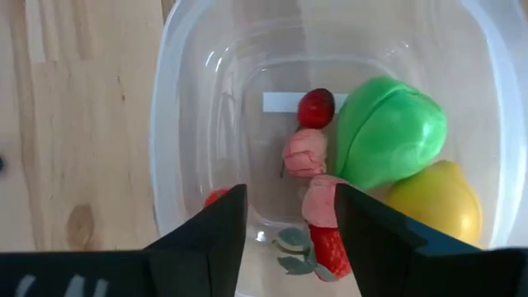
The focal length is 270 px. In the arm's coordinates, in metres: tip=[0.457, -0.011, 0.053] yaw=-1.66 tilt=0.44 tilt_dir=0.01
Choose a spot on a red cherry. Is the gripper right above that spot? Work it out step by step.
Red cherry: pixel (316, 110)
Where the gripper would land: (291, 188)
Offset right in the picture ≈ 0.011 m
Offset up in the picture ≈ 0.041 m
Picture right, in the arm's axes = (cos(yaw), sin(yaw)) = (cos(-1.66), sin(-1.66)) = (-0.089, -0.996)
Picture up, in the arm's axes = (-sin(yaw), cos(yaw)) = (0.996, -0.089)
Move = offset right × picture right + offset up × picture up = 0.011 × (-0.089, -0.996) + 0.041 × (0.996, -0.089) = (0.040, -0.015) m
Goal = tip + move = (0.457, -0.011) + (0.040, -0.015) = (0.497, -0.026) m
Length of the move = √(0.040² + (-0.015)²) = 0.043 m
Lined up (within 0.02 m)? 0.043 ≥ 0.02, so no
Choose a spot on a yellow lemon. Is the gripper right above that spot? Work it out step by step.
Yellow lemon: pixel (433, 196)
Where the gripper would land: (291, 188)
Offset right in the picture ≈ 0.063 m
Offset up in the picture ≈ -0.002 m
Picture right, in the arm's axes = (cos(yaw), sin(yaw)) = (cos(-1.66), sin(-1.66)) = (-0.089, -0.996)
Picture up, in the arm's axes = (-sin(yaw), cos(yaw)) = (0.996, -0.089)
Move = offset right × picture right + offset up × picture up = 0.063 × (-0.089, -0.996) + (-0.002) × (0.996, -0.089) = (-0.008, -0.063) m
Goal = tip + move = (0.457, -0.011) + (-0.008, -0.063) = (0.449, -0.074) m
Length of the move = √((-0.008)² + (-0.063)²) = 0.064 m
Lined up (within 0.02 m)? 0.064 ≥ 0.02, so no
